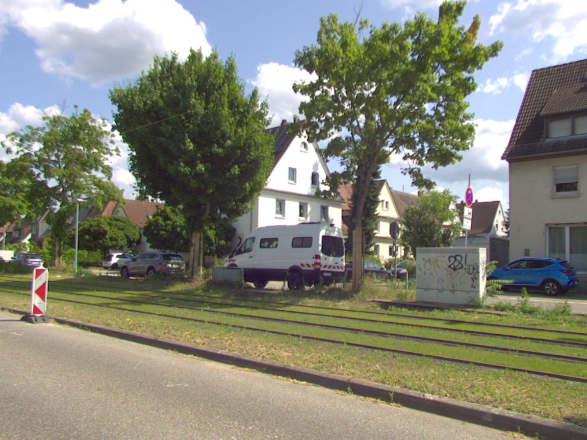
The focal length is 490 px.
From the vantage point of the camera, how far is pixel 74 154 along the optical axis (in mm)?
38616

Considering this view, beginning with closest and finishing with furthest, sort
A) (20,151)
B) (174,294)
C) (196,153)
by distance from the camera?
1. (174,294)
2. (196,153)
3. (20,151)

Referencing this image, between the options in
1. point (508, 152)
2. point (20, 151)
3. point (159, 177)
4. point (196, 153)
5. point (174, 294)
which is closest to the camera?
point (174, 294)

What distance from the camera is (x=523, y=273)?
21.7 m

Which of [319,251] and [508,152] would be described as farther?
[508,152]

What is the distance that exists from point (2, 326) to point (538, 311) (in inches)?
495

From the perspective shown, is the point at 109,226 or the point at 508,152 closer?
the point at 508,152

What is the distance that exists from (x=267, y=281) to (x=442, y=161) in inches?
337

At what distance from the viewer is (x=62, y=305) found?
14.4 metres

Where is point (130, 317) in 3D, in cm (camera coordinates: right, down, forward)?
(-388, 226, 1169)

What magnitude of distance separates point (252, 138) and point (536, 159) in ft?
46.5

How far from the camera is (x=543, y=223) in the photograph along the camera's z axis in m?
23.7

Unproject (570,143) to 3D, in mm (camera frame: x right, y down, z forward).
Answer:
(13391, -3588, 23354)

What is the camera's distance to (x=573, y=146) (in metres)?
22.9

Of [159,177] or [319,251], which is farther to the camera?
[159,177]

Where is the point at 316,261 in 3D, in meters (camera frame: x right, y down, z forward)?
(0.90, 1.56, 18.81)

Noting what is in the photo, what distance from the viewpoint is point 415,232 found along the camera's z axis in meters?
56.1

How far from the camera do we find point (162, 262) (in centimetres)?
2639

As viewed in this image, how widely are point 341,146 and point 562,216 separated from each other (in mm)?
11826

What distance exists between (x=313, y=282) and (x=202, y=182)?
21.0ft

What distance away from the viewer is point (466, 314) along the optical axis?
1268 centimetres

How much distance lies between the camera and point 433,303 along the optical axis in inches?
568

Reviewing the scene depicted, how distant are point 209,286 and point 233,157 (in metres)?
5.52
